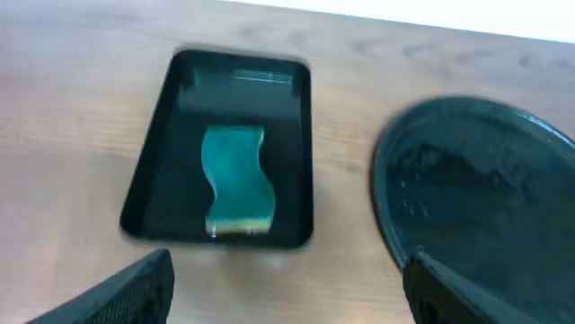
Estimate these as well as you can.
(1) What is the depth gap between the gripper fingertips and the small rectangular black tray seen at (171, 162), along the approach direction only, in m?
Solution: About 0.241m.
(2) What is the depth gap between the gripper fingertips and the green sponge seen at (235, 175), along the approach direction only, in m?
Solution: About 0.211m.
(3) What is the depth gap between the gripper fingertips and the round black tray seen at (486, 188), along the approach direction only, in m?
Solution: About 0.265m.
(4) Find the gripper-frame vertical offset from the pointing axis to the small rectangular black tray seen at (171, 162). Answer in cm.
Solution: 8.1cm down.
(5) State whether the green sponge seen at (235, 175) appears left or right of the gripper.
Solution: Left.
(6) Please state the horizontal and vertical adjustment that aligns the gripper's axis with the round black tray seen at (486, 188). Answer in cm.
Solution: 26.6cm right, then 13.1cm down.
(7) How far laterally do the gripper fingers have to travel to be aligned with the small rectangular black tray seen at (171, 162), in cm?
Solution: 14.1cm left.
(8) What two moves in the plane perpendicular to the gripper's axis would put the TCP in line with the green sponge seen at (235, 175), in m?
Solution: 0.059m left, then 0.082m down.
